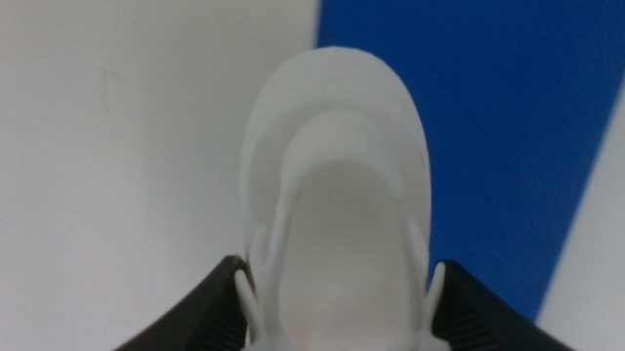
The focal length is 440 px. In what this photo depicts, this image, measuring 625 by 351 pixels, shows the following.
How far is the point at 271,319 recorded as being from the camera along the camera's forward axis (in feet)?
0.37

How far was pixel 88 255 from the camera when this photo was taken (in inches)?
7.87

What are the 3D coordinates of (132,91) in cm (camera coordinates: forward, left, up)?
(18.6, 7.6, 3.5)

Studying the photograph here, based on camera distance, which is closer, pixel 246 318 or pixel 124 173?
pixel 246 318

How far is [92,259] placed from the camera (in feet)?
0.66

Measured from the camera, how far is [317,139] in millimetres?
128

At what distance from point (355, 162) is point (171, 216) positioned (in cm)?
10.4

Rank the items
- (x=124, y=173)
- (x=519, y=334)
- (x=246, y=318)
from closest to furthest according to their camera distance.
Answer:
(x=519, y=334) < (x=246, y=318) < (x=124, y=173)

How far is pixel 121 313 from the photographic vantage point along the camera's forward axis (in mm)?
208

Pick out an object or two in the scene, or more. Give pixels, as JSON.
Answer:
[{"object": "mat", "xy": [508, 127]}]

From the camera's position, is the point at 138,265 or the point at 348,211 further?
the point at 138,265

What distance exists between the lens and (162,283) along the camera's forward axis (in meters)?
0.20

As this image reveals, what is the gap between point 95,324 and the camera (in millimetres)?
210

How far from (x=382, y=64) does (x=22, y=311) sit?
0.664 ft

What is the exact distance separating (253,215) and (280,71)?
0.214ft

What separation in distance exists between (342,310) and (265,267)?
0.02 m

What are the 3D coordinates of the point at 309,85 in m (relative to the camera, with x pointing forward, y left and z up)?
(0.152, 0.001, 0.031)

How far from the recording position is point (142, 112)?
0.618 ft
